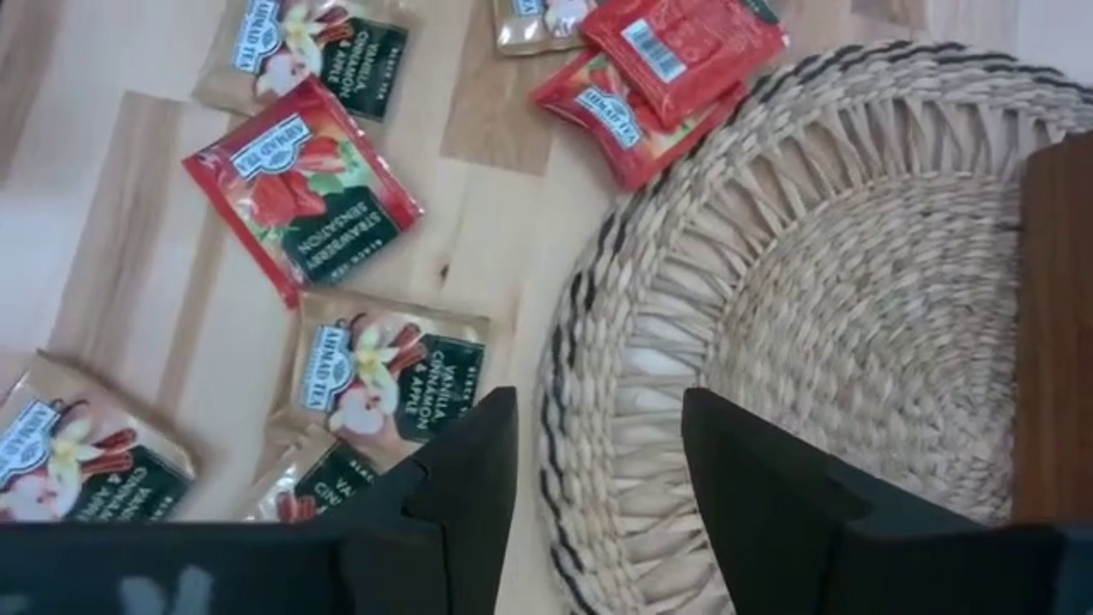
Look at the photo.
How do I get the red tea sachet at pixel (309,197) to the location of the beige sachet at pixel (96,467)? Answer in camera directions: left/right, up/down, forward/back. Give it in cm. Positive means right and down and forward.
[-7.1, 10.3, -1.9]

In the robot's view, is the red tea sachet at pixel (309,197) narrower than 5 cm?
No.

